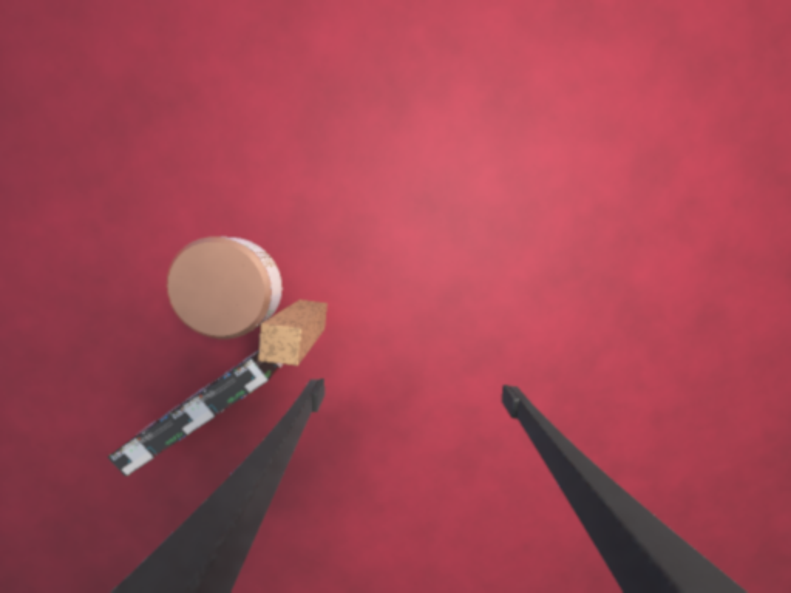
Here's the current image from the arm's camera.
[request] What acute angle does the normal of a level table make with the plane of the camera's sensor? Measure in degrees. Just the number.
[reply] 81
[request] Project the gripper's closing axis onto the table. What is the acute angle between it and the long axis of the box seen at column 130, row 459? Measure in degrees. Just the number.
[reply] 36
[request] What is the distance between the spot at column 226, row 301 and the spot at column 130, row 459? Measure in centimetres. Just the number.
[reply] 15.6
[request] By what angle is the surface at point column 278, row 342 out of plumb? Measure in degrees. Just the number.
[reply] 90
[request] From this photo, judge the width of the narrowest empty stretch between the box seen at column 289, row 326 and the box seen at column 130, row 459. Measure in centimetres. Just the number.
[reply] 2.9
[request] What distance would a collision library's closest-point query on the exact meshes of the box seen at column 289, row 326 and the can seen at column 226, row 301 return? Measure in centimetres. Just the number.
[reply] 1.6
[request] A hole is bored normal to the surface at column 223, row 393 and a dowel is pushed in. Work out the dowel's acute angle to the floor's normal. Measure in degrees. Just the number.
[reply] 1
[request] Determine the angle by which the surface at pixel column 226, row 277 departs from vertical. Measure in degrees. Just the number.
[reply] 90
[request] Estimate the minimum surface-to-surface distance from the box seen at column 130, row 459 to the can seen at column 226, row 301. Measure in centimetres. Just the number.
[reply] 1.9
